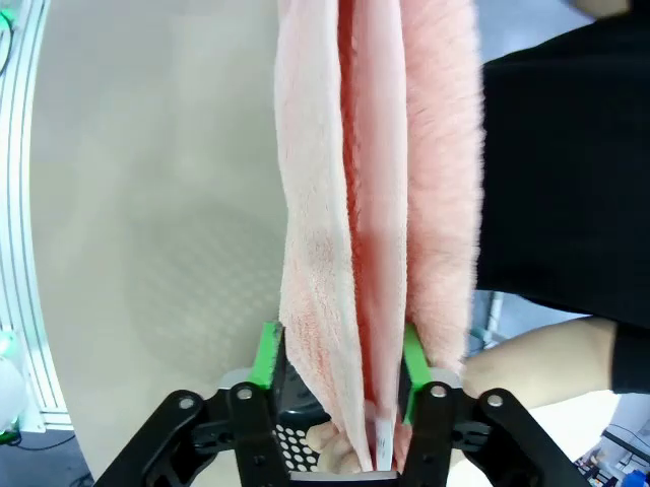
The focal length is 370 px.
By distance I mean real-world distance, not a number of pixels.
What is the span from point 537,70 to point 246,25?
0.41m

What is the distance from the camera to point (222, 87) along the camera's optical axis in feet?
1.55

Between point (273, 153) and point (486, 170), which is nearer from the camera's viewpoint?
point (486, 170)

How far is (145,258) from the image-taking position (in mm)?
478

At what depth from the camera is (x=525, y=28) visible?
1693mm

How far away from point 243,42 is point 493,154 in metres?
0.39

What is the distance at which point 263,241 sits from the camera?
1.749ft

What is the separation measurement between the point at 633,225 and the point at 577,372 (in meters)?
0.18

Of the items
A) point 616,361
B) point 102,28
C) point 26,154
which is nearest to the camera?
point 616,361

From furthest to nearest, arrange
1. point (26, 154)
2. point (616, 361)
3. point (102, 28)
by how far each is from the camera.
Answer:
point (26, 154) > point (102, 28) > point (616, 361)

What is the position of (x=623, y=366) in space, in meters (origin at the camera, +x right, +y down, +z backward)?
(0.343, 0.137, -0.310)

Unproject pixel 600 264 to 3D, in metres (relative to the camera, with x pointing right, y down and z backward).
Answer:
(0.301, 0.017, -0.325)

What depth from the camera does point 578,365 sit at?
341 mm

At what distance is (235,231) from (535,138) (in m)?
0.42

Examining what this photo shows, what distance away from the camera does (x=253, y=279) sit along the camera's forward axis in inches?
21.15

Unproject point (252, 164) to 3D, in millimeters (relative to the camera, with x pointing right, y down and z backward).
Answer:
(-106, -120, -507)

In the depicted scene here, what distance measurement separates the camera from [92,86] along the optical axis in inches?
15.97

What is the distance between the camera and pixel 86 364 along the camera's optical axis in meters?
0.47

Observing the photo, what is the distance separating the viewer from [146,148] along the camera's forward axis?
0.45m

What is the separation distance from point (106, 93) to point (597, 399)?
5.515 feet

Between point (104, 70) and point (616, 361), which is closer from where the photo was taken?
point (616, 361)

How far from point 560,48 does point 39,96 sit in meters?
0.71

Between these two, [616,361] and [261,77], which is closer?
[616,361]
